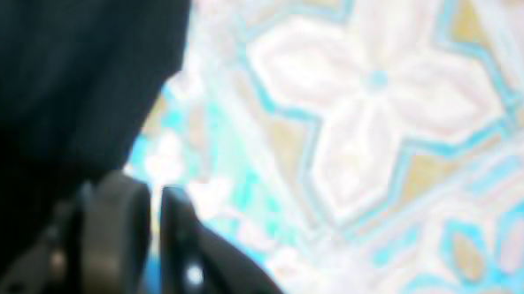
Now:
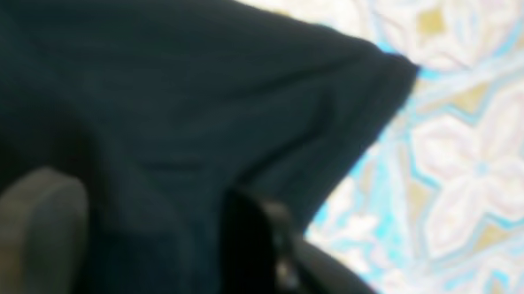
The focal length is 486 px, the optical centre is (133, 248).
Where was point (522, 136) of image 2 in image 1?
[430, 20]
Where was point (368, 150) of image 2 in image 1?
[187, 90]
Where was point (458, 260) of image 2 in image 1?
[385, 217]
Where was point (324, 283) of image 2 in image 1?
on the gripper
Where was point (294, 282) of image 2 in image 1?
on the gripper
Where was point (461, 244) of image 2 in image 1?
[381, 192]
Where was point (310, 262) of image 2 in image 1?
on the gripper
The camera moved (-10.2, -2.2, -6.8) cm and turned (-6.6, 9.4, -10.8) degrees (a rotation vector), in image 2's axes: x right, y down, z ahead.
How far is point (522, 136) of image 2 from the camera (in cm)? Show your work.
Match in image 1: (430, 20)
Lens distortion: small
Corrected for the turn = (430, 20) rotated by (6.6, -9.4, 10.8) degrees = (382, 24)
Parallax in x = 382 - 522 = -140 px
Pixels from centre = 382 - 133 = 249 px
Depth = (focal length × move right - pixels from centre × move ahead) / parallax = (486 × (-10.2) - 249 × (-6.8)) / (-140) = (-4957.2 - (-1693.2)) / (-140) = -3264 / (-140) = 23.3 cm
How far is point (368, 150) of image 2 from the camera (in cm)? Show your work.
Match in image 1: (187, 90)
Lens distortion: small
Corrected for the turn = (187, 90) rotated by (6.6, -9.4, 10.8) degrees = (143, 34)
Parallax in x = 143 - 368 = -225 px
Pixels from centre = 143 - 133 = 10 px
Depth = (focal length × move right - pixels from centre × move ahead) / parallax = (486 × (-10.2) - 10 × (-6.8)) / (-225) = (-4957.2 - (-68)) / (-225) = -4889.2 / (-225) = 21.7 cm
